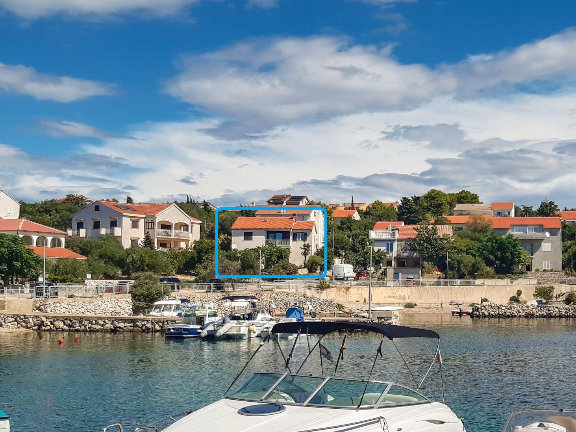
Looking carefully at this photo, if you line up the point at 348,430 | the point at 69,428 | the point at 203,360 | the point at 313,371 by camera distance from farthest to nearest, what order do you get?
the point at 203,360, the point at 313,371, the point at 69,428, the point at 348,430

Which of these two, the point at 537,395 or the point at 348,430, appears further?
the point at 537,395

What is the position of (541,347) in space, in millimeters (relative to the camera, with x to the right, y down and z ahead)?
(16788, 8747, 44020)

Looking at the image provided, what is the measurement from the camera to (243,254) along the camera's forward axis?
75.7m

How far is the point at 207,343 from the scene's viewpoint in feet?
148

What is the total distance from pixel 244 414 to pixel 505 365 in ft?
83.8

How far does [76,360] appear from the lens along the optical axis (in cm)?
3517

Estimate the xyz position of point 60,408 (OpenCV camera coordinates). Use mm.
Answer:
(-7826, 6627, 22350)

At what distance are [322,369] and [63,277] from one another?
51.3m

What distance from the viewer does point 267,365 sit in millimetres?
32925

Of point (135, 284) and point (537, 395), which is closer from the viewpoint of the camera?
point (537, 395)

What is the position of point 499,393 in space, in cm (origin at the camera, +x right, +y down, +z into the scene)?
(821, 693, 2568)

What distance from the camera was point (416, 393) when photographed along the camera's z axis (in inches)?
576

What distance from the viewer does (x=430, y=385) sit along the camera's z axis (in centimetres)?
2825

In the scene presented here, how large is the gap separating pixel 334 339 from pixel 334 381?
33923 millimetres

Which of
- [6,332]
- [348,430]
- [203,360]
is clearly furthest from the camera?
[6,332]

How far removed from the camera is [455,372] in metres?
31.4

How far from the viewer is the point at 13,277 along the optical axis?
59.5 meters

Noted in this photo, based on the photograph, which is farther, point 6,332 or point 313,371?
point 6,332

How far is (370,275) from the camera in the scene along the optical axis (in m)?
65.7

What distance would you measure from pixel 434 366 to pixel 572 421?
20605 millimetres

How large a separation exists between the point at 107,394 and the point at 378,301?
53.9 metres

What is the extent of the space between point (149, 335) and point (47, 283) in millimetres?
14059
